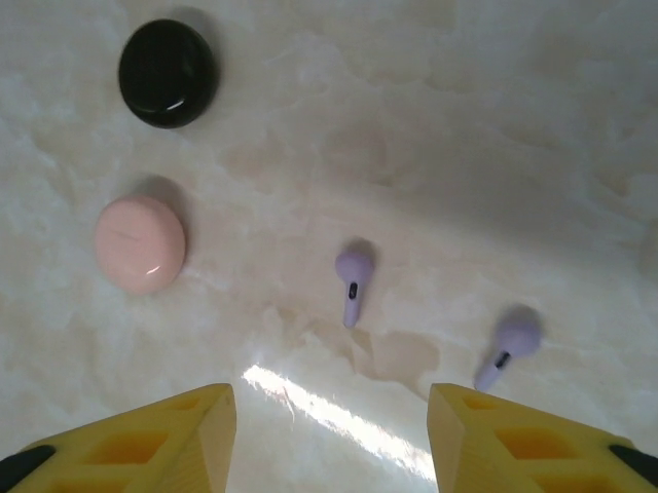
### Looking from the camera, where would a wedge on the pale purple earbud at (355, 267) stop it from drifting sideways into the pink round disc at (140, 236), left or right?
left

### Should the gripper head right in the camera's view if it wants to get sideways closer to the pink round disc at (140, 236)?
no

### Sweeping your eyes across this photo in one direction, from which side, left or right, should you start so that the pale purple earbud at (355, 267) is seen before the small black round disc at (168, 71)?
right

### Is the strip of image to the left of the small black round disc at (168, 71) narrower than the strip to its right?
yes

